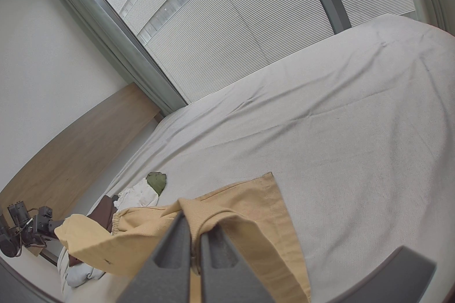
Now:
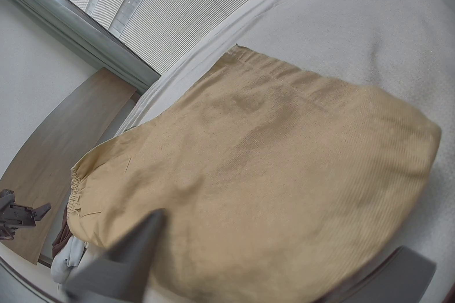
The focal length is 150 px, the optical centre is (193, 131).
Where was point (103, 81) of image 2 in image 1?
[131, 96]
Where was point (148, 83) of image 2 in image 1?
[172, 106]
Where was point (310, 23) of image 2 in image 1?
[325, 179]
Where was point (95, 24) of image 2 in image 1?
[132, 36]
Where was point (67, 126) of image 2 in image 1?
[91, 136]
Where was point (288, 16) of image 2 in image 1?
[315, 148]
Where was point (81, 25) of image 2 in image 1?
[120, 38]
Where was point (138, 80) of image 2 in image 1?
[163, 102]
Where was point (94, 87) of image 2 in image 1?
[122, 101]
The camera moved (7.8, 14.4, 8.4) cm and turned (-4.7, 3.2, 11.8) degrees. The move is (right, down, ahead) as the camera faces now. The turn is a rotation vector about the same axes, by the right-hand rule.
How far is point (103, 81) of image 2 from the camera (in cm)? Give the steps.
Same point in image 1: (131, 96)
Lens distortion: too large to triangulate
Depth by eye ≈ 113.7 cm
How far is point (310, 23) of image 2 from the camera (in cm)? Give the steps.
Same point in image 1: (325, 179)
Lens distortion: too large to triangulate
Depth by eye ≈ 12.3 cm
